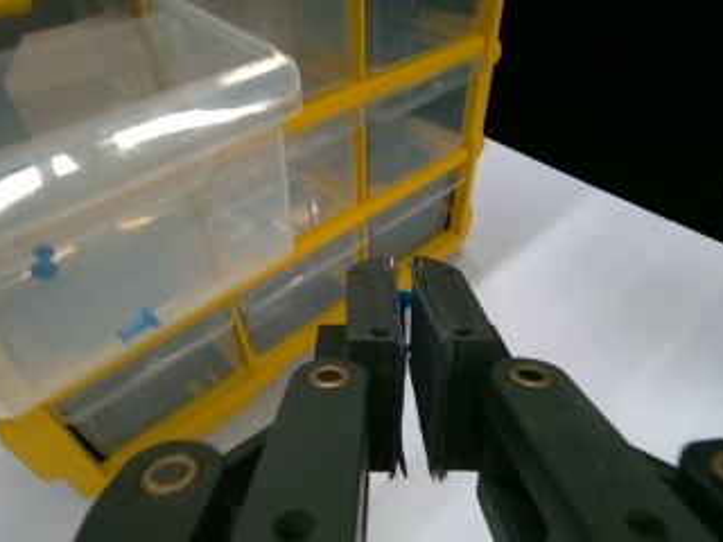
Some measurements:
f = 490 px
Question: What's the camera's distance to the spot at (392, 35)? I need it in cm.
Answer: 30.1

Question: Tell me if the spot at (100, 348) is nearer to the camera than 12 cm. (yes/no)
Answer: No.

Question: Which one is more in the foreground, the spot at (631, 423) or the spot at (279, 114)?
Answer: spot at (279, 114)

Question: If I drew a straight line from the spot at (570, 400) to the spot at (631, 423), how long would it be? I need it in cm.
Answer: 36.2

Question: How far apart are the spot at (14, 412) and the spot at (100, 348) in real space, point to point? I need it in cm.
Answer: 2.9

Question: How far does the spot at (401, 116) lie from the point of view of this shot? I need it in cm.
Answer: 35.3

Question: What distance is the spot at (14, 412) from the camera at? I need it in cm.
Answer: 14.6

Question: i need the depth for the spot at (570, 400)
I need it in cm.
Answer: 6.7

